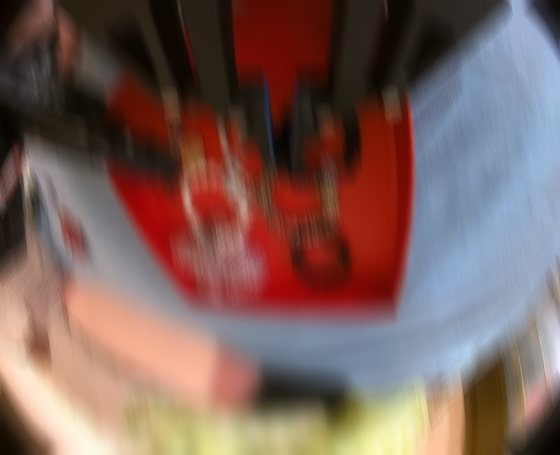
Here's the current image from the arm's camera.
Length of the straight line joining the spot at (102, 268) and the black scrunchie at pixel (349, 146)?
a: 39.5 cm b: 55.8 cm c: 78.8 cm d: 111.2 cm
b
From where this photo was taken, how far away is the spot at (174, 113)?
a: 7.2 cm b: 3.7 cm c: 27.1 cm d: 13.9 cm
d
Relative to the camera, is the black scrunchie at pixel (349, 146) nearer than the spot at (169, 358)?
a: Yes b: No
a
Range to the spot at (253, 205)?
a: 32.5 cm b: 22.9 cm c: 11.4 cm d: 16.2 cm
d
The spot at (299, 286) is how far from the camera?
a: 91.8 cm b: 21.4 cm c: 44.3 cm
b
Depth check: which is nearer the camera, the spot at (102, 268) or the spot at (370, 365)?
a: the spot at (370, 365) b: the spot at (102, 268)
a
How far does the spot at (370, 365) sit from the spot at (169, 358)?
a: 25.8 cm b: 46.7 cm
b
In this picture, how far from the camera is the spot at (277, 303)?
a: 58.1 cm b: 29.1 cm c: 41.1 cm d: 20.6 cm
d
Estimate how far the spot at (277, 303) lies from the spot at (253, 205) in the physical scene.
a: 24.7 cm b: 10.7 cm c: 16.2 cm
b
